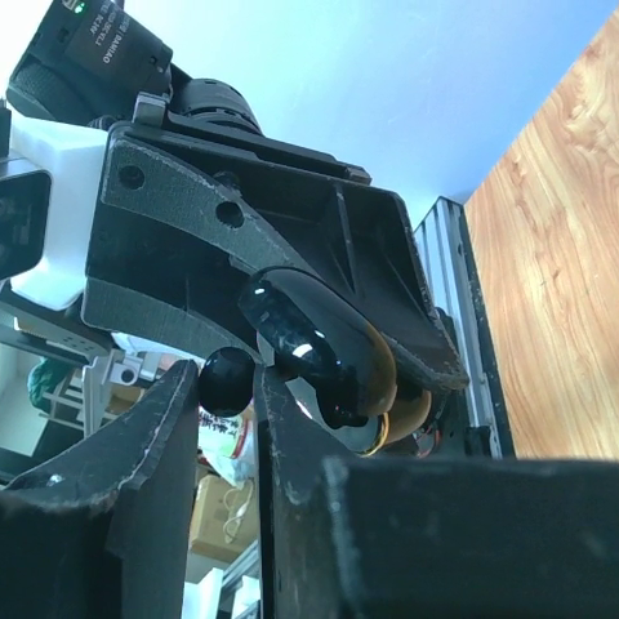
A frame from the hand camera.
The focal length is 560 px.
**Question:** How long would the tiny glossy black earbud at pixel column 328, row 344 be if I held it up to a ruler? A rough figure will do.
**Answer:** 5 cm

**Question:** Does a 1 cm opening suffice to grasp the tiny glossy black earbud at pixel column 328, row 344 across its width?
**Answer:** No

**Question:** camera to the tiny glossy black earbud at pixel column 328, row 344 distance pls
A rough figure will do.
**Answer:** 13 cm

